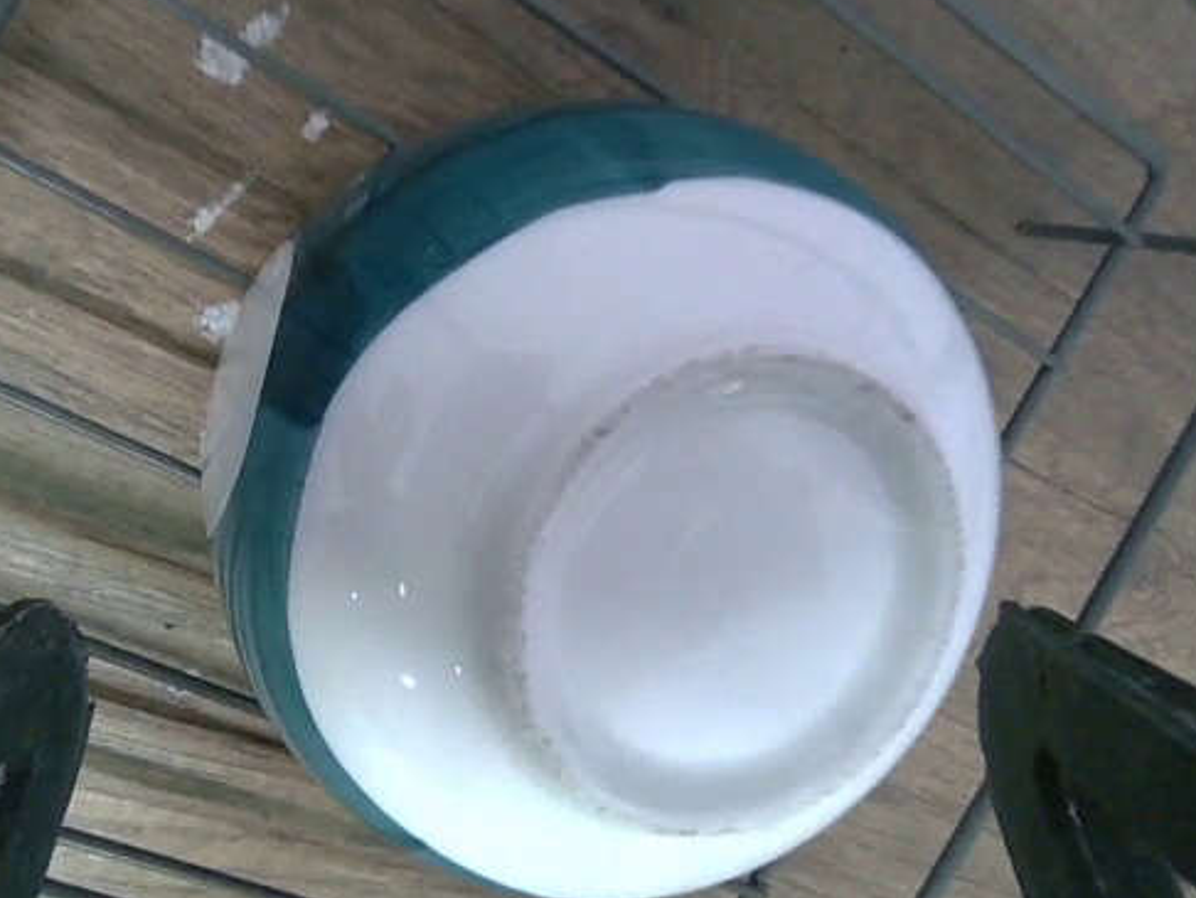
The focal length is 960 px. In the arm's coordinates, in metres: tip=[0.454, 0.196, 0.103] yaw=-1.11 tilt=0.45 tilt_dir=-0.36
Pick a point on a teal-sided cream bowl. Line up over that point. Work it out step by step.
Teal-sided cream bowl: at (601, 439)
Where the gripper would land: (530, 658)
Error right in the image ~ 0.007 m
Error up in the image ~ 0.021 m
Image right, in the arm's axes = (cos(yaw), sin(yaw)) = (cos(-1.11), sin(-1.11)) = (0.445, -0.896)
Image up, in the arm's axes = (-sin(yaw), cos(yaw)) = (0.896, 0.445)
Move = error right * image right + error up * image up = 0.007 * (0.445, -0.896) + 0.021 * (0.896, 0.445) = (0.022, 0.003) m
Goal = tip + move = (0.454, 0.196) + (0.022, 0.003) = (0.476, 0.199) m
Length of the move = sqrt(0.022**2 + 0.003**2) = 0.022 m
Lined up already (within 0.02 m)? 0.022 >= 0.02, so no
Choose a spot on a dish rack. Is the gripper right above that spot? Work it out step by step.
Dish rack: at (1120, 234)
Where the gripper would land: (530, 658)
Error right in the image ~ 0.175 m
Error up in the image ~ 0.035 m
Image right, in the arm's axes = (cos(yaw), sin(yaw)) = (cos(-1.11), sin(-1.11)) = (0.445, -0.896)
Image up, in the arm's axes = (-sin(yaw), cos(yaw)) = (0.896, 0.445)
Move = error right * image right + error up * image up = 0.175 * (0.445, -0.896) + 0.035 * (0.896, 0.445) = (0.109, -0.141) m
Goal = tip + move = (0.454, 0.196) + (0.109, -0.141) = (0.563, 0.055) m
Length of the move = sqrt(0.109**2 + (-0.141)**2) = 0.178 m
Lined up (within 0.02 m)? 0.178 >= 0.02, so no
